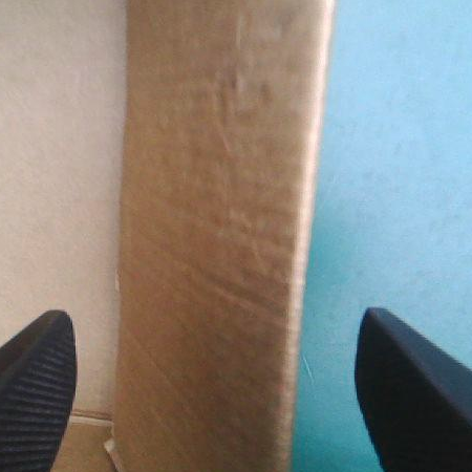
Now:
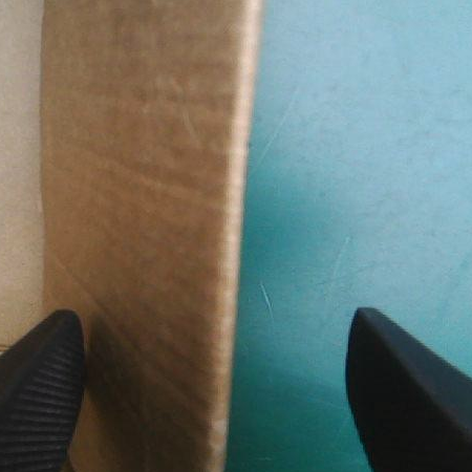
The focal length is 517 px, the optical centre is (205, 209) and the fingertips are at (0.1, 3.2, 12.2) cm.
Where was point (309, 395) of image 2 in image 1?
[350, 464]
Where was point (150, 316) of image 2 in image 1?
[222, 404]
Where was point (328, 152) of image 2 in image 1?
[365, 234]
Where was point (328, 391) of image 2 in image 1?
[368, 460]
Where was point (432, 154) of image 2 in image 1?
[461, 237]
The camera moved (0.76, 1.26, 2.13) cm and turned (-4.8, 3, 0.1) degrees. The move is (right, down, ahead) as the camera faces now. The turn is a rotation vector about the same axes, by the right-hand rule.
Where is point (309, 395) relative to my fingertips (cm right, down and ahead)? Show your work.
In image 1: (350, 464)
Lens distortion: small, but the shift is too small to rely on once the turn is undone
Estimated depth ≈ 19.4 cm
Right of the camera = (x − centre x) × depth / focal length = (309 − 205) × 19.4 / 517 = 3.9 cm
Down from the camera = (y − centre y) × depth / focal length = (395 − 209) × 19.4 / 517 = 7.0 cm
From the fingertips = (right, down, depth) − fingertips = (3.9, 7.0, 19.4) − (0.1, 3.2, 12.2) = (3.8, 3.8, 7.2) cm
Is that point where the fingertips would close? no
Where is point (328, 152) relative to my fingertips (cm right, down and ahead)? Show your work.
In image 1: (365, 234)
Lens distortion: small
With the camera's turn undone = (365, 234) rotated by (4.8, -3, -0.1) degrees = (336, 190)
Disparity in y = 190 − 152 = 38 px
Pixels from centre = 190 − 209 = -19 px
Depth = (focal length × move down − pixels from centre × move ahead) / disparity = (517 × 1.26 − (-19) × 2.13) / 38 = (651.42 − (-40.47)) / 38 = 691.89 / 38 = 18.2 cm
Right of the camera = (x − centre x) × depth / focal length = (328 − 205) × 18.2 / 517 = 4.3 cm
Down from the camera = (y − centre y) × depth / focal length = (152 − 209) × 18.2 / 517 = -2.0 cm
From the fingertips = (right, down, depth) − fingertips = (4.3, -2.0, 18.2) − (0.1, 3.2, 12.2) = (4.2, -5.2, 6.0) cm
Is that point where the fingertips would close? no
